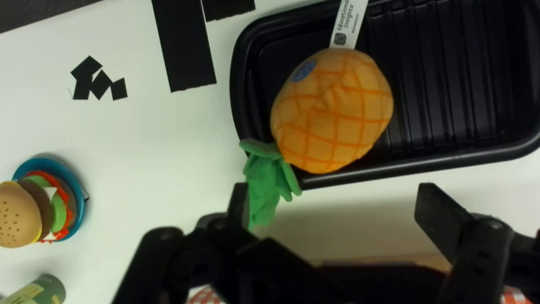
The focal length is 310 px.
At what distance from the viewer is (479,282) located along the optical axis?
0.078 m

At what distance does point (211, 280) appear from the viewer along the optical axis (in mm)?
116

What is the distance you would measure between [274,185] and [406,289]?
16.7cm

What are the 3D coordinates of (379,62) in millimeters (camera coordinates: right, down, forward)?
(93, -77, 265)

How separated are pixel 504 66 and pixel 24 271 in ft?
1.833

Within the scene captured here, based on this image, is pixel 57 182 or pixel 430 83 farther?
pixel 57 182

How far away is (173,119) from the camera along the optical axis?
0.320m

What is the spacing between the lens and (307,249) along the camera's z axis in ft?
1.033

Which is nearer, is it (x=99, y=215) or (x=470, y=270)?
(x=470, y=270)

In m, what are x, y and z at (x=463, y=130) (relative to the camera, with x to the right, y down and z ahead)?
(0.162, -0.018, 0.261)

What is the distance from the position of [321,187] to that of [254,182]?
0.070 m

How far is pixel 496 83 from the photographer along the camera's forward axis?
251 mm

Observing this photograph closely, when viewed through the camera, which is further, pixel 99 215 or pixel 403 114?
pixel 99 215

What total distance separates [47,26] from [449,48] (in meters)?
0.394

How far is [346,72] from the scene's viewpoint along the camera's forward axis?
0.213 meters

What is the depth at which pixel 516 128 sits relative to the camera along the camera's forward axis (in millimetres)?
246

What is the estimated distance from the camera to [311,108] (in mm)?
217
